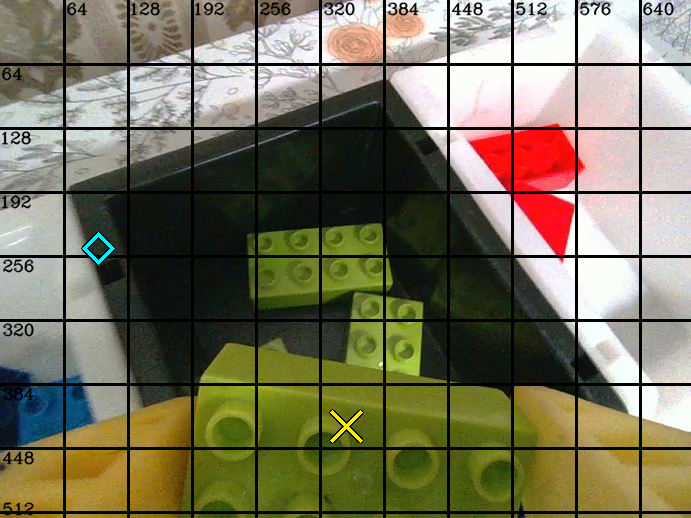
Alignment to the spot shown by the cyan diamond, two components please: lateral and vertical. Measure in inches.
Left 3.0 inches / up 0.8 inches.
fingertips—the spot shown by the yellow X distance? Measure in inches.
0.8 inches.
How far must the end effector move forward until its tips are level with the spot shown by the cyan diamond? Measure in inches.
1.7 inches.
